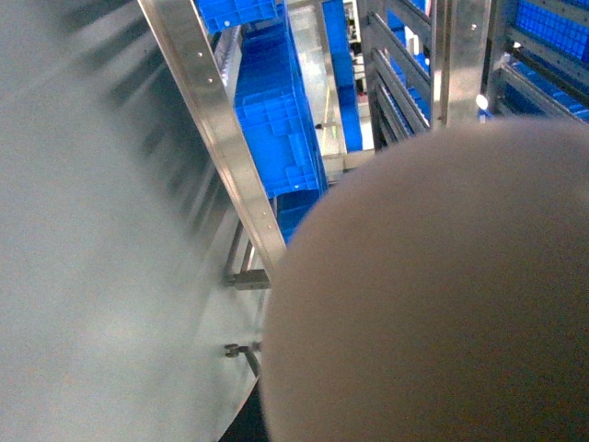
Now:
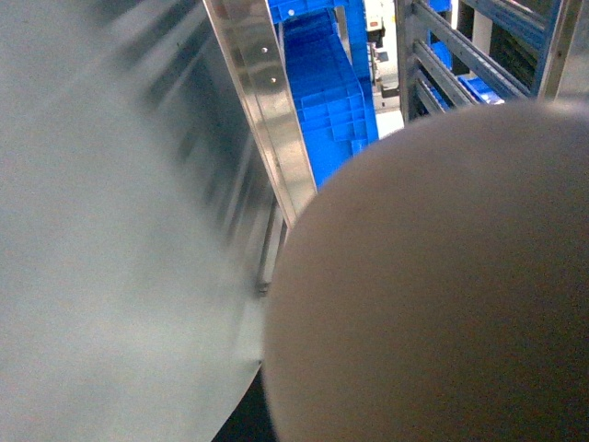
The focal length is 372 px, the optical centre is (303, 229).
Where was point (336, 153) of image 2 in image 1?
[276, 146]
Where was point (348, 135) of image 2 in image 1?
[286, 130]
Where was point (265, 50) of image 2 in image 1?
[204, 56]
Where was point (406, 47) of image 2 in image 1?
[366, 55]
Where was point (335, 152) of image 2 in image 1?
[279, 145]
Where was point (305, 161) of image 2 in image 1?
[248, 152]
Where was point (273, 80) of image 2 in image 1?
[213, 81]
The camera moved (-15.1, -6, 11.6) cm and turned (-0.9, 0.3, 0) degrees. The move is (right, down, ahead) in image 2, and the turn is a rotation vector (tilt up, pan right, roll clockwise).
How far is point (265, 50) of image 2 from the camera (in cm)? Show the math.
Match in image 1: (204, 56)
Lens distortion: small
With the camera's turn undone = (204, 56) rotated by (0.9, -0.3, 0) degrees = (201, 49)
Shift in x = 201 - 265 = -64 px
Pixels from centre = 201 - 303 = -102 px
Depth = (focal length × move right - pixels from centre × move ahead) / shift = (372 × (-15.1) - (-102) × 11.6) / (-64) = (-5617.2 - (-1183.2)) / (-64) = -4434 / (-64) = 69.3 cm
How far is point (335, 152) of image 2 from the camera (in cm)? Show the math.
Match in image 1: (279, 145)
Lens distortion: small
With the camera's turn undone = (279, 145) rotated by (0.9, -0.3, 0) degrees = (277, 139)
Shift in x = 277 - 335 = -58 px
Pixels from centre = 277 - 303 = -26 px
Depth = (focal length × move right - pixels from centre × move ahead) / shift = (372 × (-15.1) - (-26) × 11.6) / (-58) = (-5617.2 - (-301.6)) / (-58) = -5315.6 / (-58) = 91.6 cm
